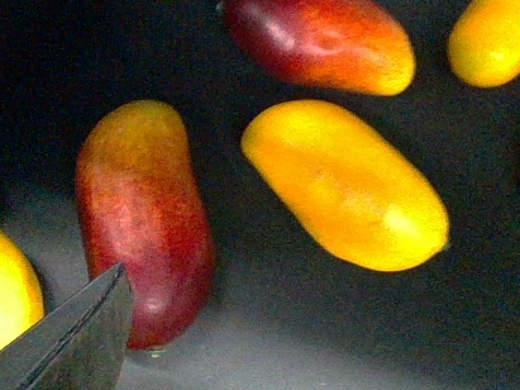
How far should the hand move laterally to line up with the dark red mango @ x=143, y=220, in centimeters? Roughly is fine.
I'd say 7 cm to the left.

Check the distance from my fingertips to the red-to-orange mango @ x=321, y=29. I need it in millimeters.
roughly 198 mm

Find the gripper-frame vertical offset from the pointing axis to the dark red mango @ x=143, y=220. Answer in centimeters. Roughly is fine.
The gripper should go 6 cm down.

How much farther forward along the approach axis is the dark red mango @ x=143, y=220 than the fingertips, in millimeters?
Approximately 104 mm.

